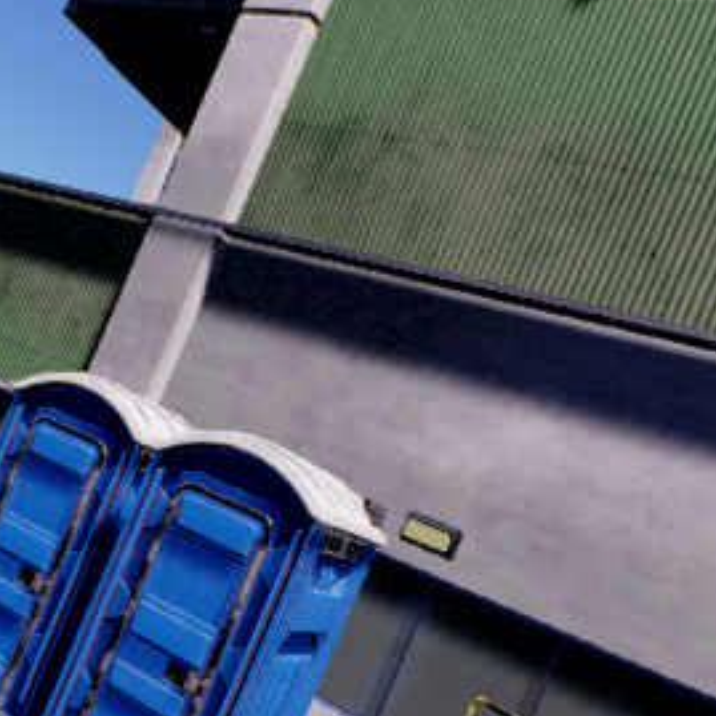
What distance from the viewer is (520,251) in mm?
8285

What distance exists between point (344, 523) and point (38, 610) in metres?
2.71

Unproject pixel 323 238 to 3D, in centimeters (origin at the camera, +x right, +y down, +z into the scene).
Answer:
(-42, -119, 908)

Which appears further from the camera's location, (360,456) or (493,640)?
(360,456)

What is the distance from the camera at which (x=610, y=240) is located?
8.03 meters

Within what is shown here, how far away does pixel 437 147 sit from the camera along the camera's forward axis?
8.95 meters

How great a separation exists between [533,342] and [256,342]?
9.04 feet

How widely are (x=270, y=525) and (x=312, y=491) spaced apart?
0.40m

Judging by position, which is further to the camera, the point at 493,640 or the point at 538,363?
the point at 538,363

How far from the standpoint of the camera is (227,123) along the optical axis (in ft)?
32.0

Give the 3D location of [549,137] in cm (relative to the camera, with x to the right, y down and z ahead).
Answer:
(165, -195, 857)

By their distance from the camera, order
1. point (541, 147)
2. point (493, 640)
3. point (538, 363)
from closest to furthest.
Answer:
point (493, 640) < point (538, 363) < point (541, 147)

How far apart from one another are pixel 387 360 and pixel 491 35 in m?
3.36

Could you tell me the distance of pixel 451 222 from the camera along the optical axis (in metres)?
8.63

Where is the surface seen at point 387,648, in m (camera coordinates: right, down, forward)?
(0.24, 2.64, 7.58)

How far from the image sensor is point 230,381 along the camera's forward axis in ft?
29.2

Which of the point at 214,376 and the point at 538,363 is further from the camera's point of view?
the point at 214,376

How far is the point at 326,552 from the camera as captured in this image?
631cm

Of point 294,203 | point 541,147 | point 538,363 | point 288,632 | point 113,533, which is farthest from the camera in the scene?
point 294,203

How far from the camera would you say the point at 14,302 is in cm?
1045

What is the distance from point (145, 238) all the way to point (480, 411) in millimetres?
4341

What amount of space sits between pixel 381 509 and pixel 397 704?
5.82 feet

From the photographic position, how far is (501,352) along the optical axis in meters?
8.02
